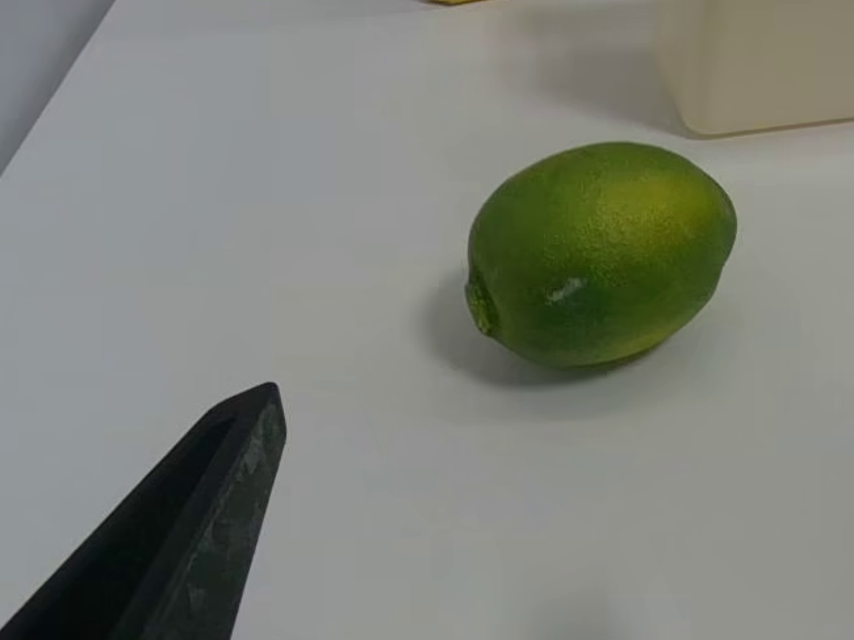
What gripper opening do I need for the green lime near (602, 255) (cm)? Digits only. 8.3
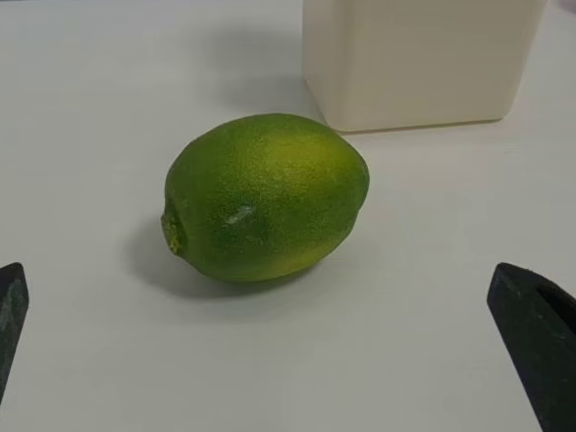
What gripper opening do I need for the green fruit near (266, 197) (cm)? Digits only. 8.4
